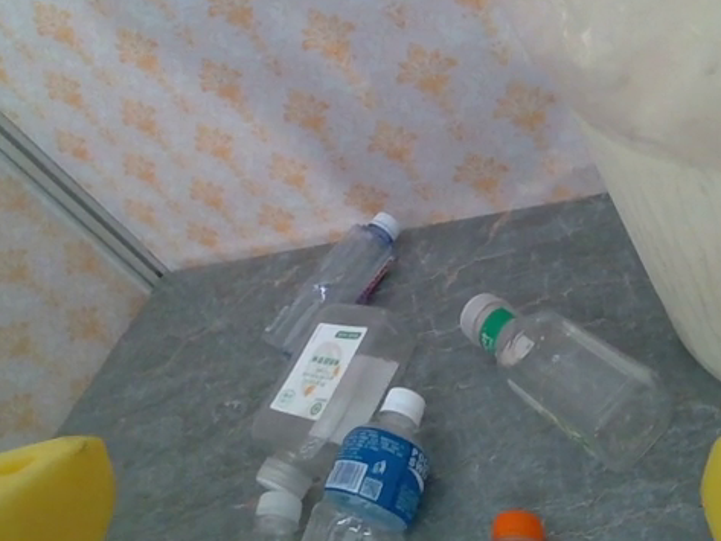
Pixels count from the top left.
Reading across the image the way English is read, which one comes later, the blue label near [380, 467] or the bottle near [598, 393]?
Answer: The bottle
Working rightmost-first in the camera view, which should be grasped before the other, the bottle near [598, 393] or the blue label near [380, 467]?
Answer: The bottle
